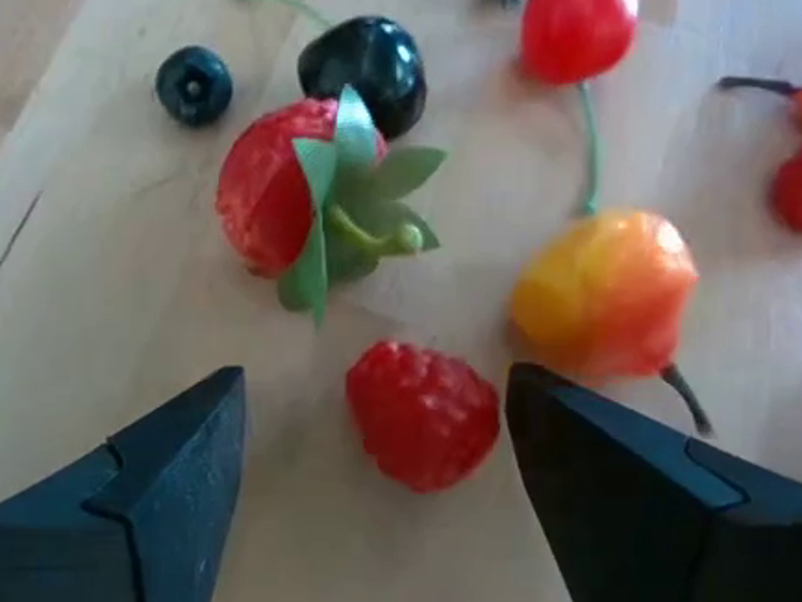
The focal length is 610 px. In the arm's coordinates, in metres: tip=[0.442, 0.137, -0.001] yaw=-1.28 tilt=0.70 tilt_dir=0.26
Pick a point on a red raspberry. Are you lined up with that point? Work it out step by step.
Red raspberry: at (425, 415)
Where the gripper would land if lowered vertically: (391, 396)
Offset right in the image ≈ 0.004 m
Offset up in the image ≈ -0.004 m
Image right, in the arm's axes = (cos(yaw), sin(yaw)) = (cos(-1.28), sin(-1.28)) = (0.287, -0.958)
Image up, in the arm's axes = (-sin(yaw), cos(yaw)) = (0.958, 0.287)
Move = offset right × image right + offset up × image up = 0.004 × (0.287, -0.958) + (-0.004) × (0.958, 0.287) = (-0.003, -0.005) m
Target = tip + move = (0.442, 0.137) + (-0.003, -0.005) = (0.439, 0.132) m
Distance to move = √((-0.003)² + (-0.005)²) = 0.006 m
Lined up (within 0.02 m)? 0.006 < 0.02, so yes
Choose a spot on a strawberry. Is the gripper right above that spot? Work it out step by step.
Strawberry: at (302, 186)
Where the gripper would land if lowered vertically: (391, 396)
Offset right in the image ≈ -0.016 m
Offset up in the image ≈ 0.029 m
Image right, in the arm's axes = (cos(yaw), sin(yaw)) = (cos(-1.28), sin(-1.28)) = (0.287, -0.958)
Image up, in the arm's axes = (-sin(yaw), cos(yaw)) = (0.958, 0.287)
Move = offset right × image right + offset up × image up = -0.016 × (0.287, -0.958) + 0.029 × (0.958, 0.287) = (0.023, 0.024) m
Target = tip + move = (0.442, 0.137) + (0.023, 0.024) = (0.465, 0.161) m
Distance to move = √(0.023² + 0.024²) = 0.033 m
Lined up (within 0.02 m)? 0.033 ≥ 0.02, so no
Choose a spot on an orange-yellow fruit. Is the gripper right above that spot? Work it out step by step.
Orange-yellow fruit: at (601, 295)
Where the gripper would land if lowered vertically: (391, 396)
Offset right in the image ≈ 0.031 m
Offset up in the image ≈ 0.014 m
Image right, in the arm's axes = (cos(yaw), sin(yaw)) = (cos(-1.28), sin(-1.28)) = (0.287, -0.958)
Image up, in the arm's axes = (-sin(yaw), cos(yaw)) = (0.958, 0.287)
Move = offset right × image right + offset up × image up = 0.031 × (0.287, -0.958) + 0.014 × (0.958, 0.287) = (0.022, -0.026) m
Target = tip + move = (0.442, 0.137) + (0.022, -0.026) = (0.464, 0.111) m
Distance to move = √(0.022² + (-0.026)²) = 0.034 m
Lined up (within 0.02 m)? 0.034 ≥ 0.02, so no
